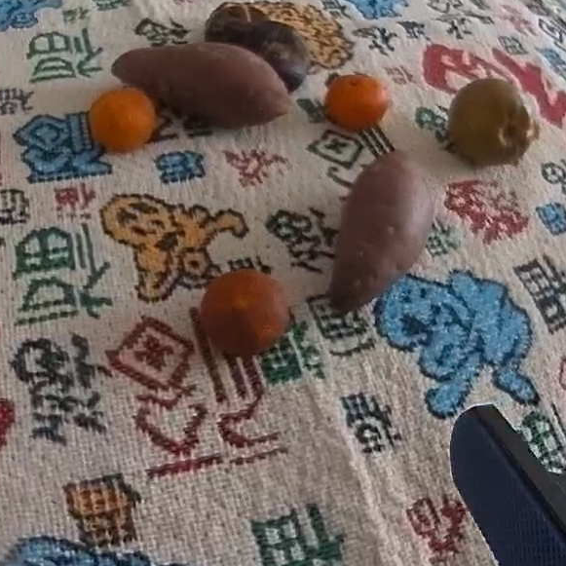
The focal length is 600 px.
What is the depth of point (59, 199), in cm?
26.5
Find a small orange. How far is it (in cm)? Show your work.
Location: (124, 117)
Endpoints: (89, 119), (156, 119)
Apparent span = 156 − 89 = 67 px
Actual span ≈ 3.2 cm
Depth = focal length × actual span ÷ apparent span = 600 × 3.2 ÷ 67 = 28.7 cm
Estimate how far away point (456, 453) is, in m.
0.108
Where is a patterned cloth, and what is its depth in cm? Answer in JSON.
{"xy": [178, 552], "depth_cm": 17.2}
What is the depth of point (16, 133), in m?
0.292
